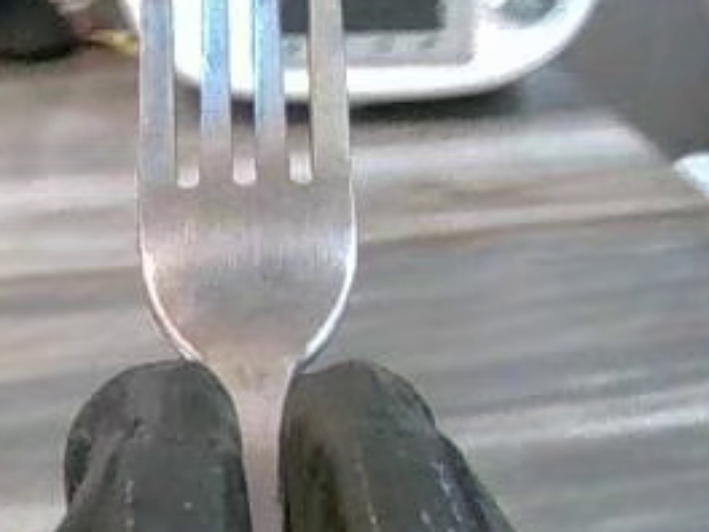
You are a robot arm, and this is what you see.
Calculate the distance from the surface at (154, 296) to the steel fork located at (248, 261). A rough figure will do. about 1 centimeter
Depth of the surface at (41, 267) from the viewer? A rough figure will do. about 43 centimeters
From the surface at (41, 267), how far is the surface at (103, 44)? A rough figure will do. about 41 centimeters
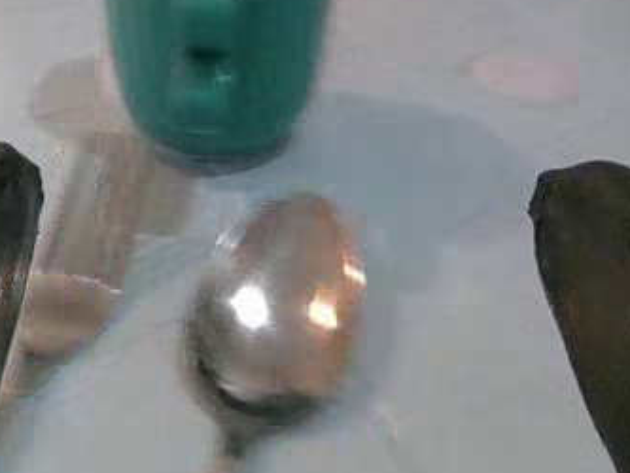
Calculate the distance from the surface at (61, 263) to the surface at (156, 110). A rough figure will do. about 6 centimeters
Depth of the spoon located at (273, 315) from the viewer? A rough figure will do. about 19 centimeters
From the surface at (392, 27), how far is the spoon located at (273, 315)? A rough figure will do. about 24 centimeters
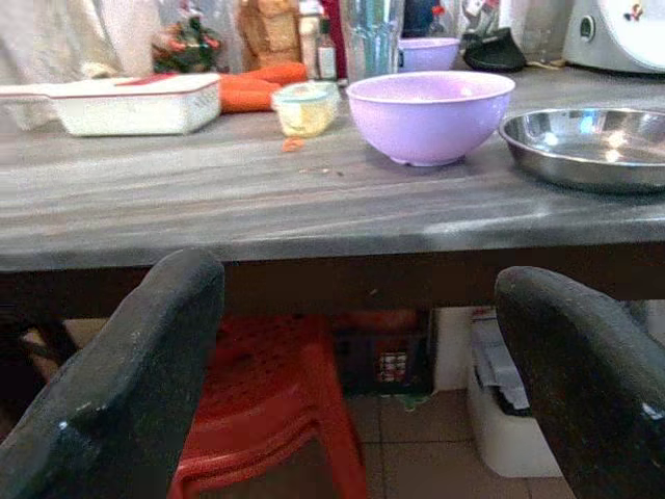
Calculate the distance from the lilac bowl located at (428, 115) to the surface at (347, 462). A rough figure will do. about 54 centimeters
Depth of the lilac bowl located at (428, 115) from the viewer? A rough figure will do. about 31 centimeters
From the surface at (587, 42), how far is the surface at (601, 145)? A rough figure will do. about 42 centimeters
